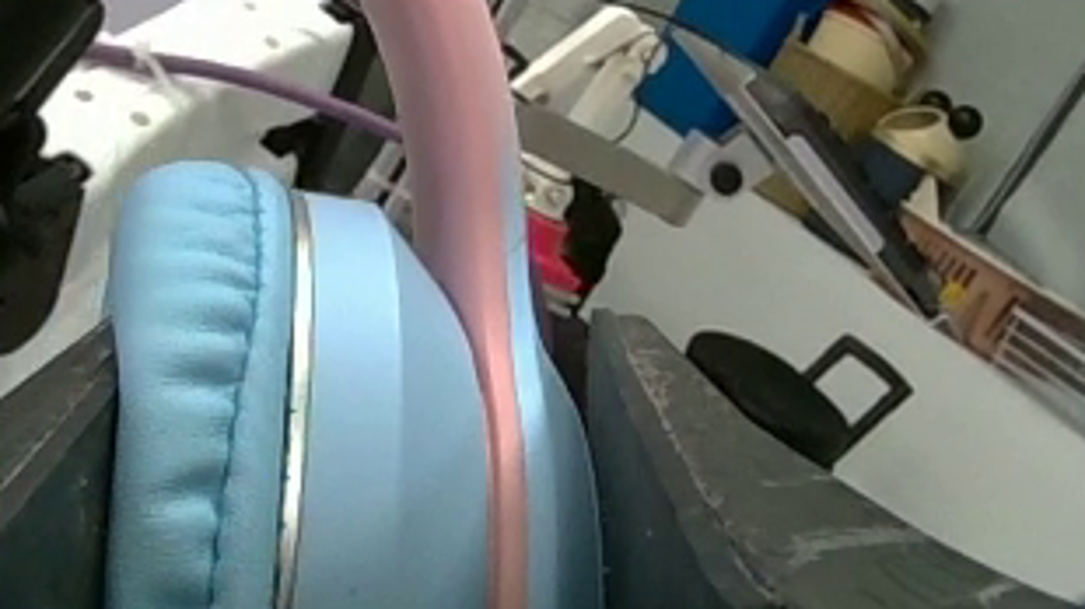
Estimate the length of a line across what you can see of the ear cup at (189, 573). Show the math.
True span ≈ 1.3 cm
Edges: (111, 572), (272, 575)
Span in the image = √((272 − 111)² + (575 − 572)²) = 161 px
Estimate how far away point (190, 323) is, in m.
0.122
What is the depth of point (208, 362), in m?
0.120
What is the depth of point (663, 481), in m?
0.096
